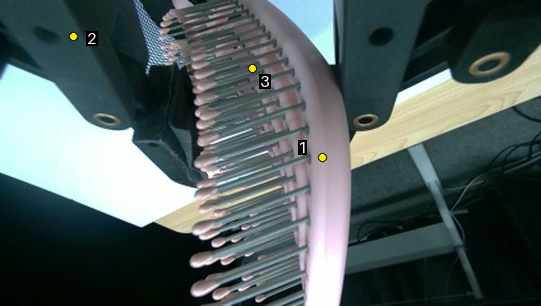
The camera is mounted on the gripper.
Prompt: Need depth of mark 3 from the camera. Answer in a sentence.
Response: The depth of mark 3 is 82 mm.

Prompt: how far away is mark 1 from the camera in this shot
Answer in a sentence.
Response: Measured from the camera, mark 1 is 63 mm away.

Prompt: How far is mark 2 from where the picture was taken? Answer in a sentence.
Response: The camera is separated from mark 2 by 50 mm.

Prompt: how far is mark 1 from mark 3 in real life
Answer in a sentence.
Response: The segment joining mark 3 and mark 1 has a length of 37 mm.

